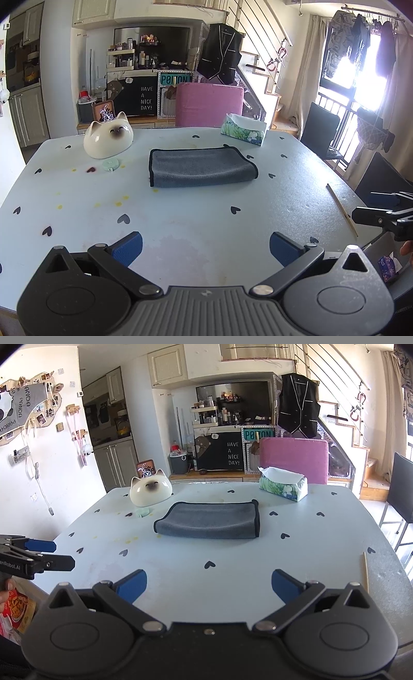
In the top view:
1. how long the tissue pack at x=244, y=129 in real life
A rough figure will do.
171 mm
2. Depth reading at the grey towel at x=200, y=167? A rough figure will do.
539 mm
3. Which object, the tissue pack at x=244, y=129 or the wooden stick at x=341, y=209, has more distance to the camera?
the tissue pack
